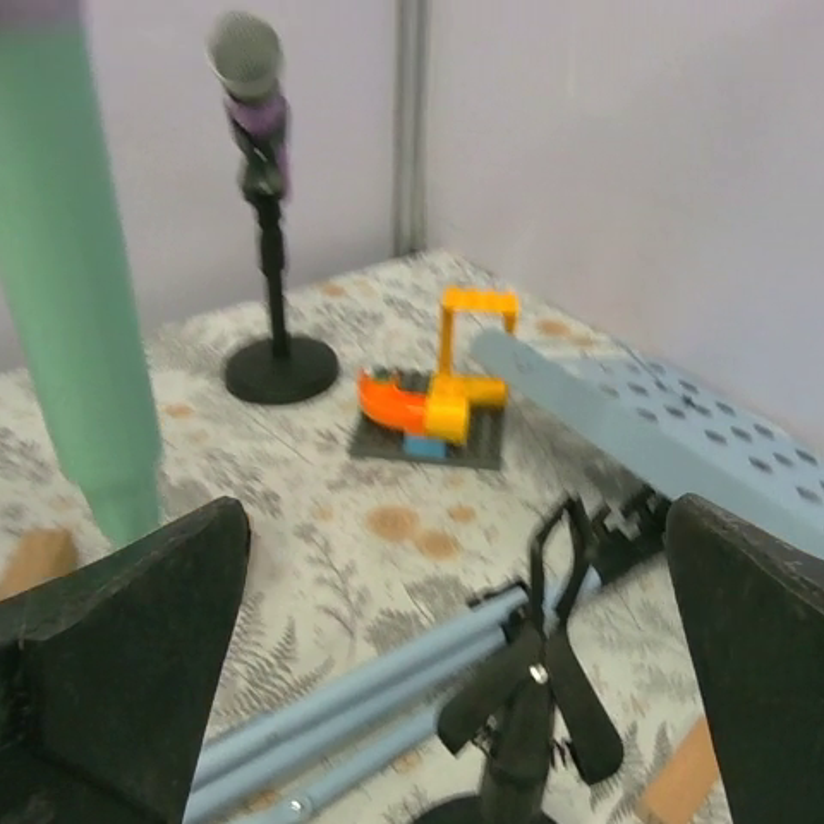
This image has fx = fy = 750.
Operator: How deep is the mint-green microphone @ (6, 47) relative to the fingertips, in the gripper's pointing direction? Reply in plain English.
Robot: 80 mm in the pointing direction.
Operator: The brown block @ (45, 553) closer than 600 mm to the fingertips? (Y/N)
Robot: Y
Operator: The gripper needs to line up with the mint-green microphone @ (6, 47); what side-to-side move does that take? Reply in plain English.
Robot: Best guess: 97 mm to the left.
